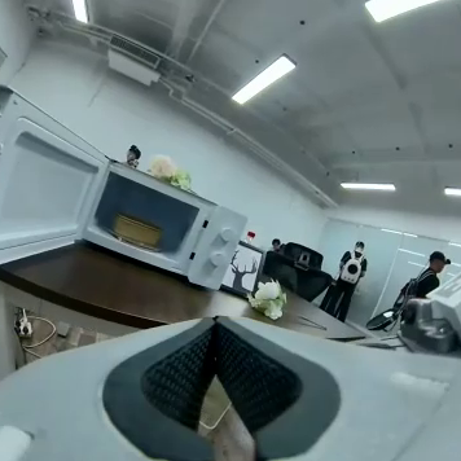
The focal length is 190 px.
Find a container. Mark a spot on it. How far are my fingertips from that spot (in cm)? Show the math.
Where the fingertips would meet: at (233, 311), depth ≈ 11.0 cm
Container: at (136, 233), depth ≈ 58.0 cm
Ahead = object depth − fingertip depth = 58.0 − 11.0 = 47.0 cm
Right of the fingertips ≈ -26.7 cm
Down from the fingertips ≈ -1.7 cm
Straight-line distance = √(ahead² + right² + down²) = √(47.0² + (-26.7)² + (-1.7)²) = 54.1 cm
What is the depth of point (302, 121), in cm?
366.6
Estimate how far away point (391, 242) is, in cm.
362.6
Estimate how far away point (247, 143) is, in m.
3.871
